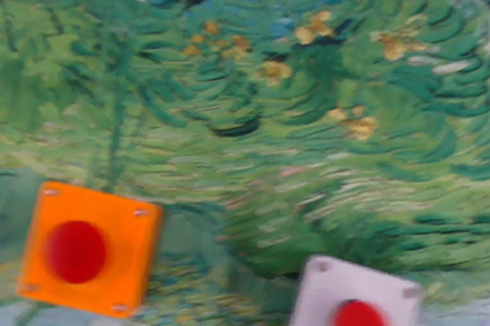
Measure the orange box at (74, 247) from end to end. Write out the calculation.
Real size ≈ 8.2 cm
Edges: (27, 237), (151, 264)
Apparent size = sqrt((151 - 27)^2 + (264 - 237)^2) = 127 px
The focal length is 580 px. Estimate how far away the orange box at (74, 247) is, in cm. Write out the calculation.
Distance from the camera = focal length * real size / apparent size = 580 * 8.2 / 127 = 37.4 cm
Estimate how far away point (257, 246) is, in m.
0.45
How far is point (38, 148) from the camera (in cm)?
45.2
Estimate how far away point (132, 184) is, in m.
0.45
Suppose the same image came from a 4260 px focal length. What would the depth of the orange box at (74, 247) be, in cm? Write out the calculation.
Distance from the camera = focal length * real size / apparent size = 4260 * 8.2 / 127 = 275.1 cm
